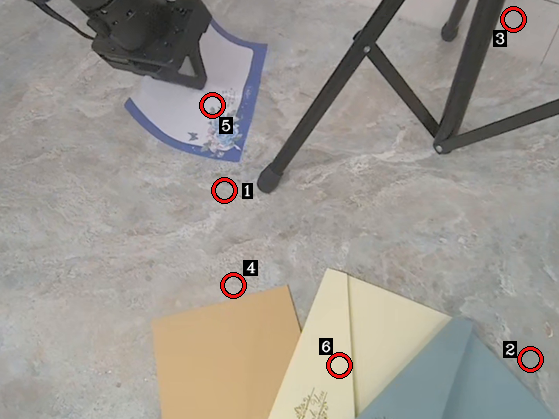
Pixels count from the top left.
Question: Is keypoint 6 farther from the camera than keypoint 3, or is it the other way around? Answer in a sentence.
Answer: Keypoint 3 sits farther back.

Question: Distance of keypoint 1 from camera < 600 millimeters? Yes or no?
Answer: yes

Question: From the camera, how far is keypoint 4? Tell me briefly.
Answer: 438 millimeters.

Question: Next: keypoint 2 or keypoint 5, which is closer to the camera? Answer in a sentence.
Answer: Keypoint 2 is in front.

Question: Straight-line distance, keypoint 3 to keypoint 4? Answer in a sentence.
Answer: I get 408 millimeters.

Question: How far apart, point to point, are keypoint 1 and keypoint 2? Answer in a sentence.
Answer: I get 287 millimeters.

